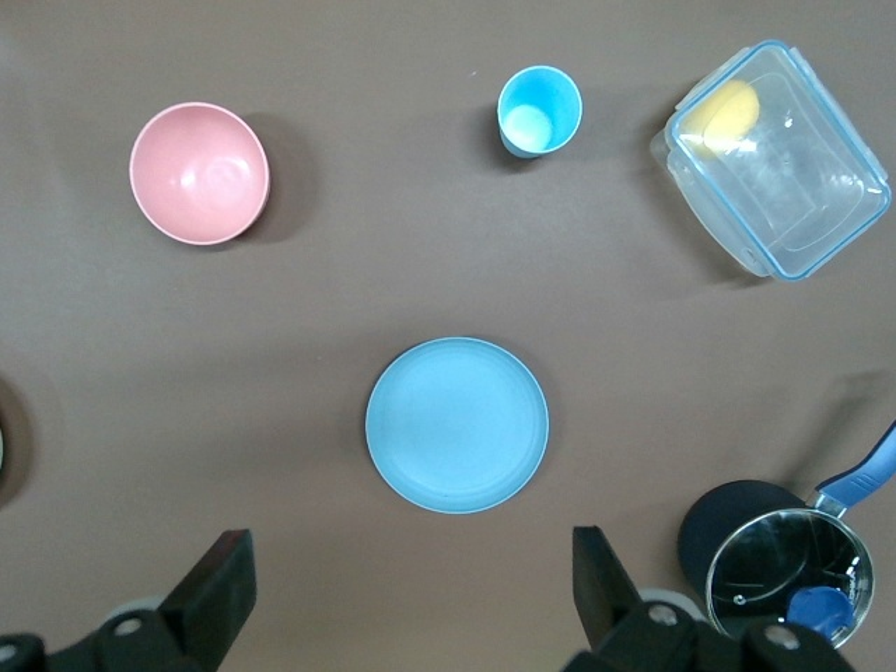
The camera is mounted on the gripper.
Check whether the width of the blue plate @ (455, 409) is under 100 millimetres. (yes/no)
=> No.
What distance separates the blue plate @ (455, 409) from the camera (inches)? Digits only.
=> 24.0
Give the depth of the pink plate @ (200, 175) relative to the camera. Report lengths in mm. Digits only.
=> 563
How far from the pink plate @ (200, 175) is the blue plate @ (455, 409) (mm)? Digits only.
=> 368
